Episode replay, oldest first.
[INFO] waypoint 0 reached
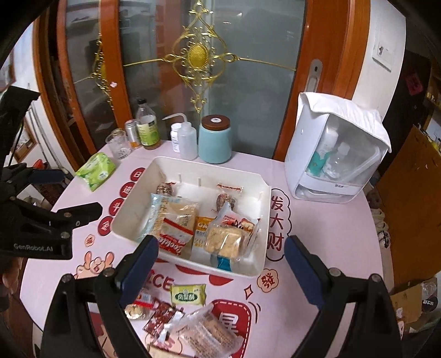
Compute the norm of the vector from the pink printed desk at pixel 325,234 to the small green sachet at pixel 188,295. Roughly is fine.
15 inches

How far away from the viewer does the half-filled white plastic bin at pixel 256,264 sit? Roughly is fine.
12 inches

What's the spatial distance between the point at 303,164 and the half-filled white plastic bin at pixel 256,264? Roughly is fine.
10 inches

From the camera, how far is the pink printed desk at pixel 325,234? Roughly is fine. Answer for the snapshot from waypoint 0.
16 inches

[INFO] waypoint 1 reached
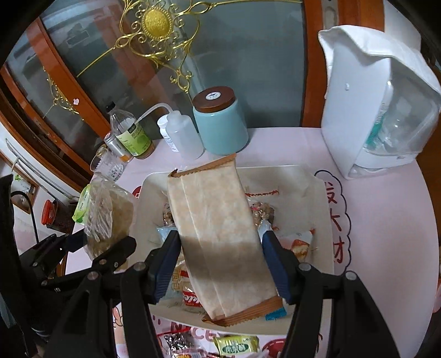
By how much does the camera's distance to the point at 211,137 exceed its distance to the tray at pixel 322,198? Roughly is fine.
5 inches

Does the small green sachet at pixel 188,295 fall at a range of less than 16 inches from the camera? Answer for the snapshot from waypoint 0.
yes

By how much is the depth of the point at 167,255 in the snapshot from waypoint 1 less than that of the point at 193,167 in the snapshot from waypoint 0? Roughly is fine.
14 inches

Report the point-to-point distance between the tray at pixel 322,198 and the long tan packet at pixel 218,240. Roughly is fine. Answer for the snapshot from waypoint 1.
7 inches

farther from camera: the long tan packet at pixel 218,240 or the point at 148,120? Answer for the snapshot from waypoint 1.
the point at 148,120

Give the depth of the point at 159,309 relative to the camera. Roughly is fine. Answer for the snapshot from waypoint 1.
8 inches

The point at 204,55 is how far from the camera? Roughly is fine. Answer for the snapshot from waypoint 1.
11 inches

